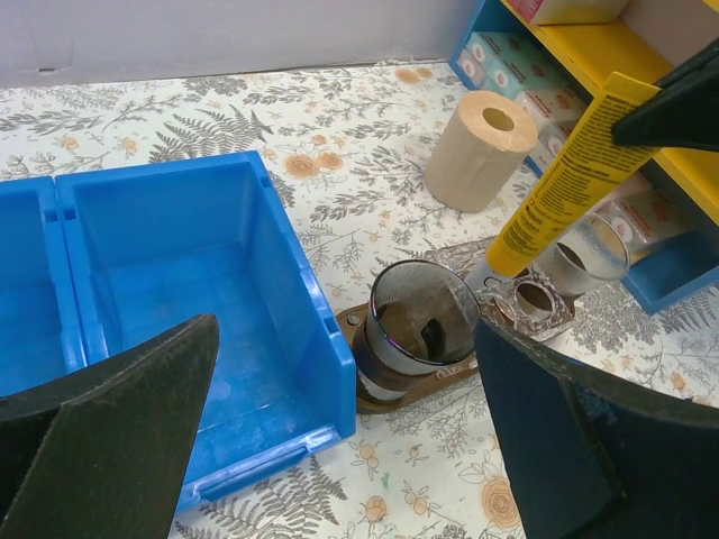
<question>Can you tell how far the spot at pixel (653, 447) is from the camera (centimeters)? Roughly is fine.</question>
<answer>6 cm</answer>
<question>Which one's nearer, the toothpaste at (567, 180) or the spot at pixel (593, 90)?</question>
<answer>the toothpaste at (567, 180)</answer>
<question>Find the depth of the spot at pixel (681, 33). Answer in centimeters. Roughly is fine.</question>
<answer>61 cm</answer>
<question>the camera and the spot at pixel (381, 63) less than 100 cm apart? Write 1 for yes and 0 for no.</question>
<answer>1</answer>
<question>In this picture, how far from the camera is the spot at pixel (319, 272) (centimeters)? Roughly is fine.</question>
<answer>46 cm</answer>
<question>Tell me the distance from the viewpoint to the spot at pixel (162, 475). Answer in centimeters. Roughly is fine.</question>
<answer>11 cm</answer>
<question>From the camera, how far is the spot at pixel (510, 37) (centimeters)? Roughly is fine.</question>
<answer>72 cm</answer>
